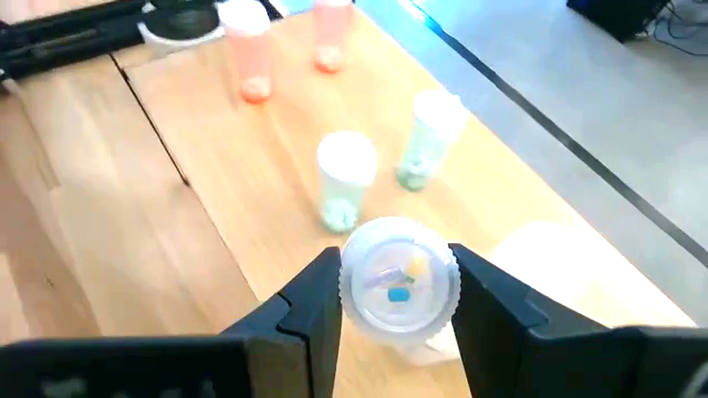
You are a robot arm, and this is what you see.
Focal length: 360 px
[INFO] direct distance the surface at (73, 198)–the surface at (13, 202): 5.1cm.
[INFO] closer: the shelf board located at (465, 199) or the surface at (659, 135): The shelf board located at (465, 199).
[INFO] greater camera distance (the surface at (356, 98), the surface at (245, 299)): The surface at (245, 299).
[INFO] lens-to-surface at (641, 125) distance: 178.9cm.
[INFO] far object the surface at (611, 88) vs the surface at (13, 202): The surface at (611, 88).
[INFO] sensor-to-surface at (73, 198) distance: 35.2cm.
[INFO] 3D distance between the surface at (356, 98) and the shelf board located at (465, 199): 10.9cm.
